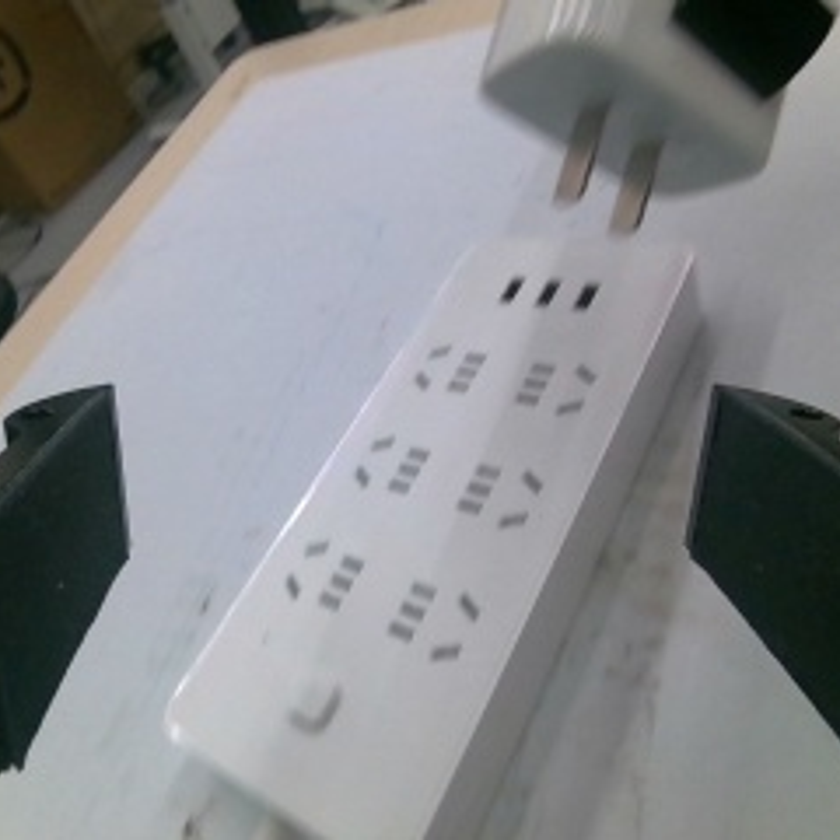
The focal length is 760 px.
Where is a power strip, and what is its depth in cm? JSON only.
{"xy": [456, 540], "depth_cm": 21.7}
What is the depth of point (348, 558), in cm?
22.9
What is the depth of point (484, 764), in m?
0.188
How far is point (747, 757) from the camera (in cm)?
18.1
